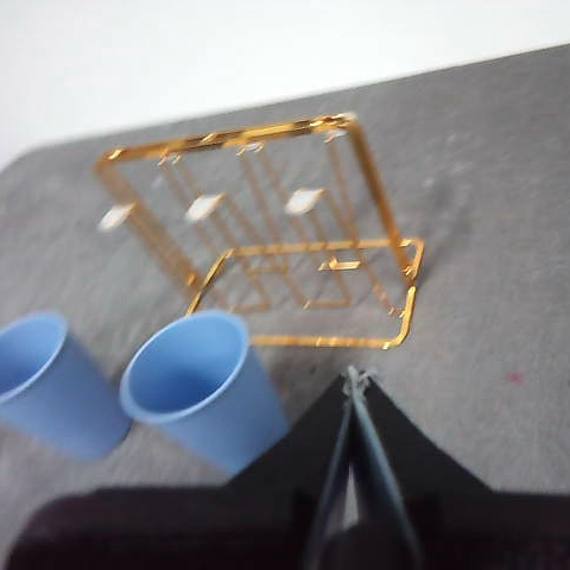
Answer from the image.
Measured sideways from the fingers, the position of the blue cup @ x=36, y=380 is 8.6 in left.
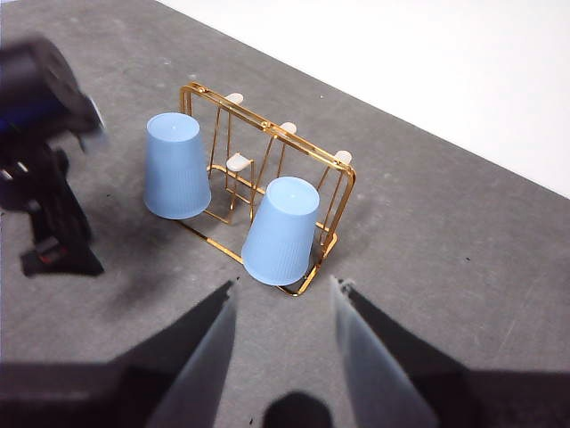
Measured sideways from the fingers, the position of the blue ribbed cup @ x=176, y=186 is 5.0 in left.
